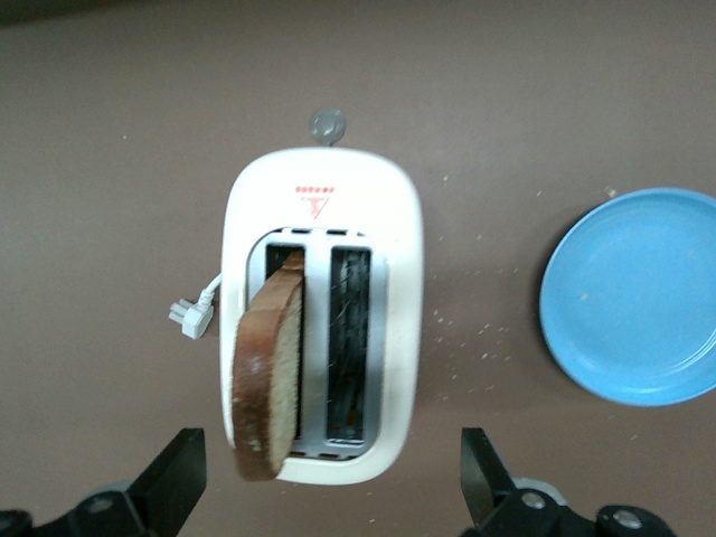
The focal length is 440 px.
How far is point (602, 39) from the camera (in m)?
0.388
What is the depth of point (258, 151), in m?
0.422
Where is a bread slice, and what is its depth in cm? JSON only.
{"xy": [266, 352], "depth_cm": 20.7}
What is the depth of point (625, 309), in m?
0.408
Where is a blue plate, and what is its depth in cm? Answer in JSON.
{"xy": [628, 297], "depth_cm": 40.7}
